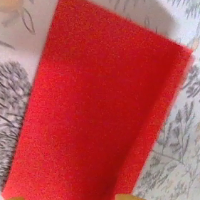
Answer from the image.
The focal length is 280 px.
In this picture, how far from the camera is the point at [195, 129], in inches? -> The depth is 11.0 inches.
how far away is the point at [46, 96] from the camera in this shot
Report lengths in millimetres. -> Close to 127 millimetres.
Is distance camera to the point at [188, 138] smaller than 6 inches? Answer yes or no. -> no
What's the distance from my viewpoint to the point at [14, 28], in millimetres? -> 105 millimetres or so.
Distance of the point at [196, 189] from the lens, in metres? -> About 0.362 metres from the camera.
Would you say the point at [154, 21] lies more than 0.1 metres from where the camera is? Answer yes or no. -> yes
